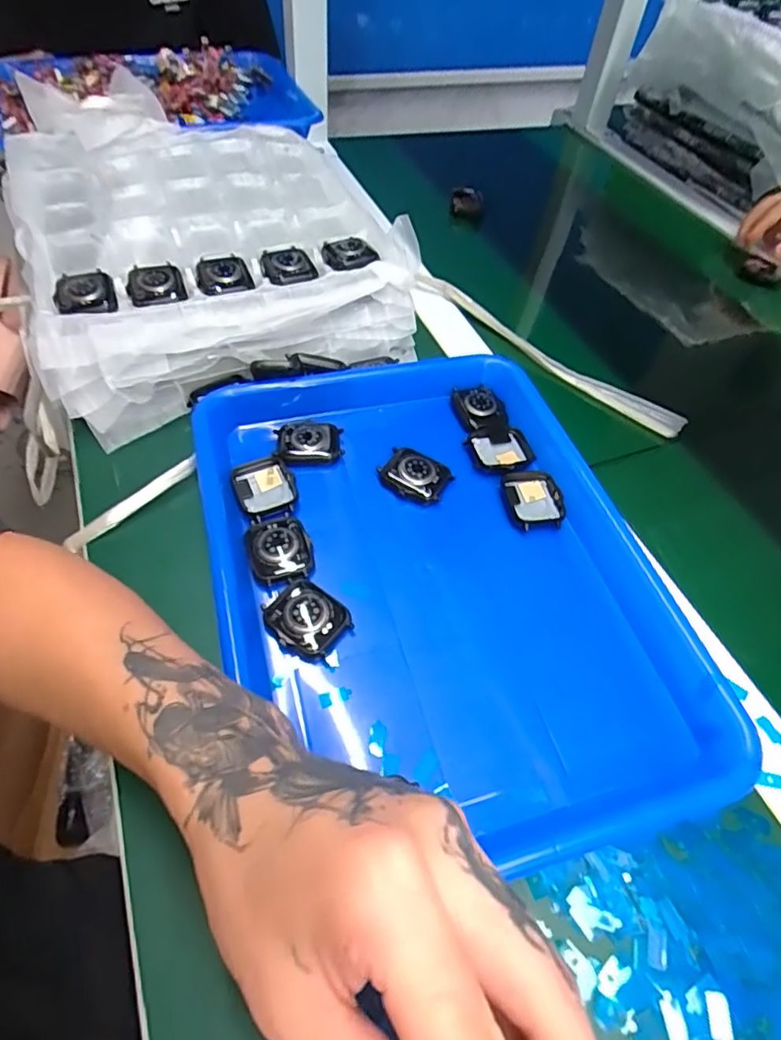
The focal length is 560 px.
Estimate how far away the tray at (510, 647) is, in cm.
34.3
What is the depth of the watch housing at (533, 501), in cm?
38.6
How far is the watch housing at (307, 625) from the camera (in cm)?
32.4
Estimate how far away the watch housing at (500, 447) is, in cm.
41.5
